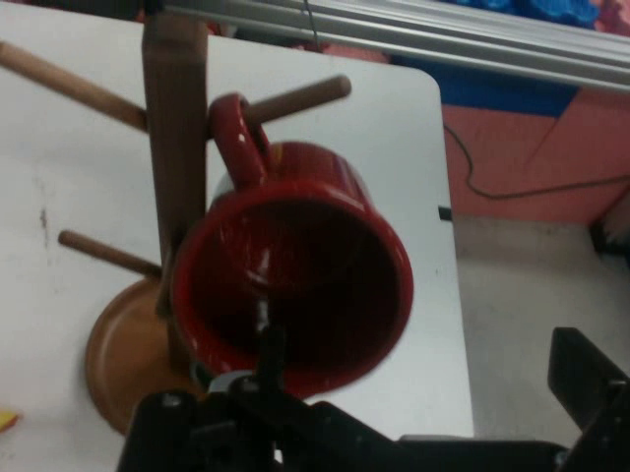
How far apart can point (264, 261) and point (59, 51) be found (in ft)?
1.491

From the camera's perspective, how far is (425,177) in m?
0.630

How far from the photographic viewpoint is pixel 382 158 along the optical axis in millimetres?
633

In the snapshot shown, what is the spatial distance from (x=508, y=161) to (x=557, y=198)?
0.201m

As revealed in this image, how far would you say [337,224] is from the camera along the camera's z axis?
0.307 meters

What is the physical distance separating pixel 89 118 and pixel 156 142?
1.290 ft

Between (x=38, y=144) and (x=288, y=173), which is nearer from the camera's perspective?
(x=288, y=173)

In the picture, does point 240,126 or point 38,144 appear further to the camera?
point 38,144

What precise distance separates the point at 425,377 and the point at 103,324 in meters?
0.265

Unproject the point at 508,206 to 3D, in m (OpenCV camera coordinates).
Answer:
(0.441, -0.065, 1.370)

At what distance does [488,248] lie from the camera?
4.418 ft

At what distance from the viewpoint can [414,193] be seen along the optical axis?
61.4 centimetres

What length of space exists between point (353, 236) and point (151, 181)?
1.050ft

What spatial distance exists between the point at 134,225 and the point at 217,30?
0.576 m

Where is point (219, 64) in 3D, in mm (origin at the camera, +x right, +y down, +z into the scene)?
(-108, -193, 672)

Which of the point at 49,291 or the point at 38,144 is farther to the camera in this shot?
the point at 38,144

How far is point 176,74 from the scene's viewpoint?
0.215m

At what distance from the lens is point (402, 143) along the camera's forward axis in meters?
0.652

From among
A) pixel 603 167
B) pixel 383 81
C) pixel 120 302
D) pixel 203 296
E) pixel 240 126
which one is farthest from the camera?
pixel 603 167

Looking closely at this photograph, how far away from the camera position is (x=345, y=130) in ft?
2.126

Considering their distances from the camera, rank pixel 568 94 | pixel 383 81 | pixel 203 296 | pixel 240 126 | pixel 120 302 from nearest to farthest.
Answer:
pixel 240 126, pixel 203 296, pixel 120 302, pixel 383 81, pixel 568 94

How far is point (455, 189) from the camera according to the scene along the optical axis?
1306mm

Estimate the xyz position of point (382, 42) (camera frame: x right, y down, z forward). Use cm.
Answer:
(10.1, -29.1, 90.3)
